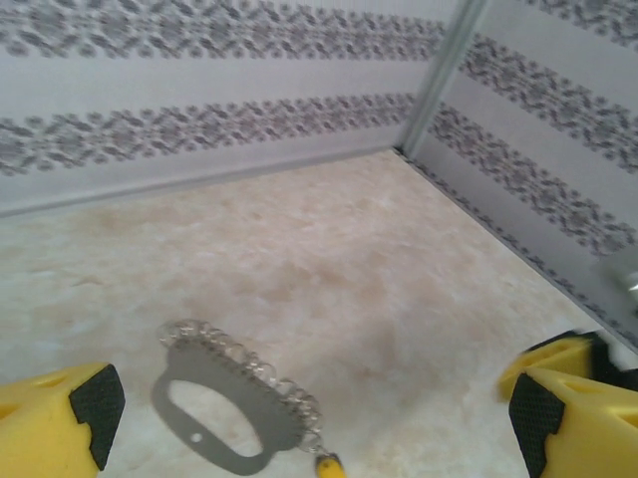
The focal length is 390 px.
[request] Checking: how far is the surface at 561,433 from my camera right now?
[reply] about 7.6 cm
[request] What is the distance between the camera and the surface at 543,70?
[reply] about 62.7 cm
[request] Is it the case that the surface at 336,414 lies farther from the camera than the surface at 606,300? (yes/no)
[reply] no
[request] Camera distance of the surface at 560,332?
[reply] about 54.0 cm
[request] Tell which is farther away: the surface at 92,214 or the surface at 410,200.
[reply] the surface at 410,200
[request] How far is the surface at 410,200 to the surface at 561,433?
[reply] about 63.0 cm
